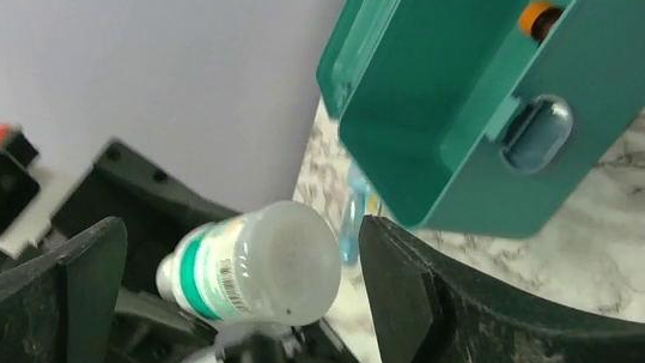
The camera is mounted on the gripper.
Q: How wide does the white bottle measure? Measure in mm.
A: 39 mm
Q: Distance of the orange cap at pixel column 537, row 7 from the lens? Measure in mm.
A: 371 mm
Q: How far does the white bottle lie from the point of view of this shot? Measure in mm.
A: 163 mm
